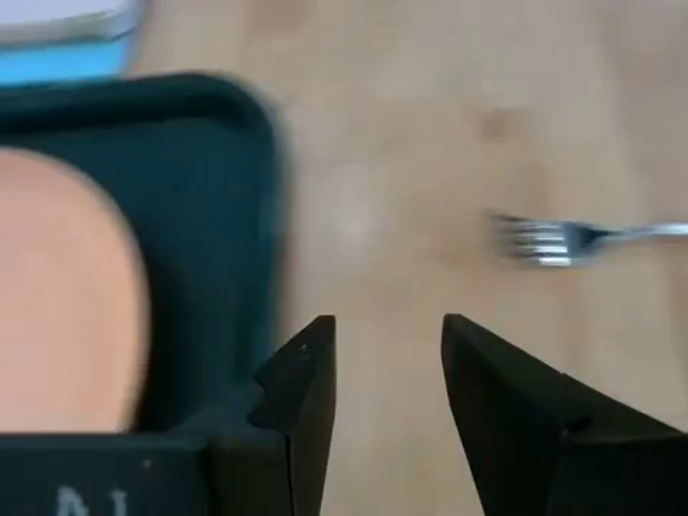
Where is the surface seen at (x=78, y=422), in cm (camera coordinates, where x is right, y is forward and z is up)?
(-11.9, 20.6, -7.3)

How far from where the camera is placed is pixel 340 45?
0.292 m

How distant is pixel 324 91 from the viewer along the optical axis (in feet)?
0.914

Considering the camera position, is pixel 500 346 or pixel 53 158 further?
pixel 53 158

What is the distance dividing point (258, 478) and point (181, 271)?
208 millimetres

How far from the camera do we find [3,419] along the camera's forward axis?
0.708 feet

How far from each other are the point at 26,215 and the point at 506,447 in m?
0.268

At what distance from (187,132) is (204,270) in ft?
0.300

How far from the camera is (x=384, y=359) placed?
21.2 cm

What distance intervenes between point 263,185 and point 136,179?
0.077m

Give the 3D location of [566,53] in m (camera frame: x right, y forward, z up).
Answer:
(0.129, 0.267, 0.118)

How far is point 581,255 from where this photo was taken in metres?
0.219

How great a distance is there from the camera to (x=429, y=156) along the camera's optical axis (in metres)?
0.251

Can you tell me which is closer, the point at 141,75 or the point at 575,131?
the point at 575,131

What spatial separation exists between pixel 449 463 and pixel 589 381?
0.070 metres

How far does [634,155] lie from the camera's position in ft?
0.774

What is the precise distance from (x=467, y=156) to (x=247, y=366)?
6.14 inches

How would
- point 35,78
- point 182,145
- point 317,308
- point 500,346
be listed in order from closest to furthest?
1. point 500,346
2. point 317,308
3. point 182,145
4. point 35,78

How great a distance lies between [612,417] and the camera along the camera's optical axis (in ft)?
0.198

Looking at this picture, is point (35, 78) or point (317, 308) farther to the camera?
point (35, 78)

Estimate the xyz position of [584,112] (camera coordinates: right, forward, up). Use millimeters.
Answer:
(130, 250, 79)

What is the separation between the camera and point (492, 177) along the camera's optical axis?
0.792ft

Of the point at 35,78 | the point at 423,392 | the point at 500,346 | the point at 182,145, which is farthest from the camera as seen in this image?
the point at 35,78
